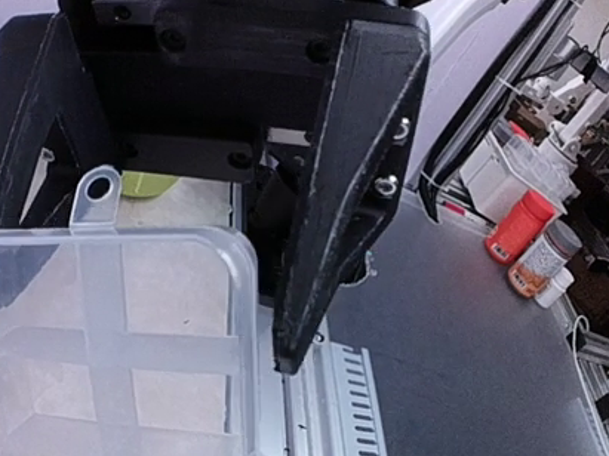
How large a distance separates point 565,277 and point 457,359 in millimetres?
283

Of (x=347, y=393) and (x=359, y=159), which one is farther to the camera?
(x=347, y=393)

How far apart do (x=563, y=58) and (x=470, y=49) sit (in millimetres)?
131

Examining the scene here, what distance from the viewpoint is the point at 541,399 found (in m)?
0.537

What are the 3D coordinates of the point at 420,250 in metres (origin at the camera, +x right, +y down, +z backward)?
(0.141, 0.027, -0.628)

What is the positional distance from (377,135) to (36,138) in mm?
81

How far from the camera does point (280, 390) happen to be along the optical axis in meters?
0.372

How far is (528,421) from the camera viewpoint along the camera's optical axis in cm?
49.3

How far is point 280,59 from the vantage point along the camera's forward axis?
5.16 inches

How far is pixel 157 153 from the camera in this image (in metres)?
0.166

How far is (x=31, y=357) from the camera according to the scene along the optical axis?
0.316 ft

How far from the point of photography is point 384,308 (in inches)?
19.90

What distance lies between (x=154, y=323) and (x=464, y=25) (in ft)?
1.443

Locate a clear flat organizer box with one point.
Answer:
[111,401]

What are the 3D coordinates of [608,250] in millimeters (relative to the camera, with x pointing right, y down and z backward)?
(2095, 120, -3198)

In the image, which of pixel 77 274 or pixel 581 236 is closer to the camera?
pixel 77 274

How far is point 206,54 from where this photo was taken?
132mm

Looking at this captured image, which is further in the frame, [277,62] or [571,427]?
[571,427]
